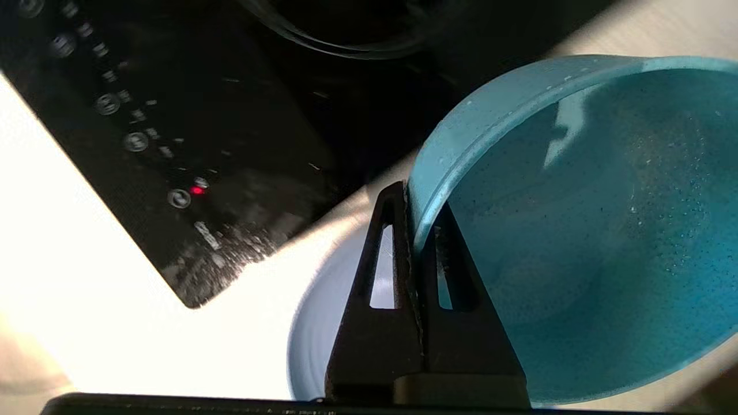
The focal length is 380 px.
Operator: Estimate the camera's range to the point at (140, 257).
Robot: 26 centimeters
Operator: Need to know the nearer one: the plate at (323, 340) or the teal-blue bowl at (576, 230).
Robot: the teal-blue bowl
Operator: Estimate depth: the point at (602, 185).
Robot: 15 centimeters
